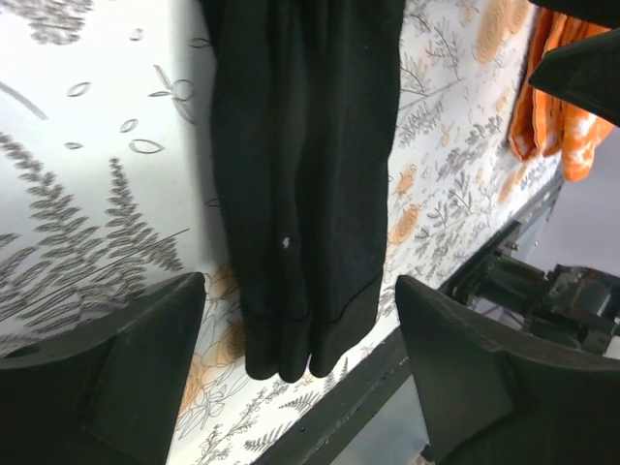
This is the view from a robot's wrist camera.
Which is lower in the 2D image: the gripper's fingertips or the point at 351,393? the point at 351,393
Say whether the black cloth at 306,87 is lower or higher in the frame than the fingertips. higher
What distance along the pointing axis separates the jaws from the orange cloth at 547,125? 21.5 centimeters
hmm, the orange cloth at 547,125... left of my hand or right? right
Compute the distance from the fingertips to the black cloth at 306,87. 7.1 centimeters
